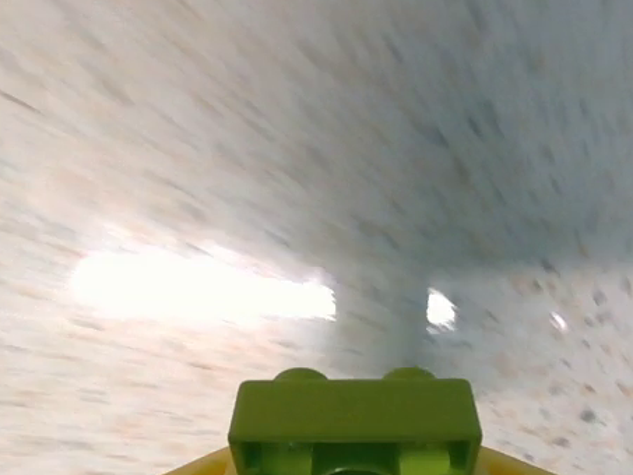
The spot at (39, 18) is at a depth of 11.1 cm.
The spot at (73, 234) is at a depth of 13.0 cm.
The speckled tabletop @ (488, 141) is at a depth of 10.7 cm.
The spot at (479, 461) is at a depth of 7.9 cm.
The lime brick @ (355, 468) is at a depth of 6.9 cm.
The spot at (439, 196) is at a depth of 11.3 cm.
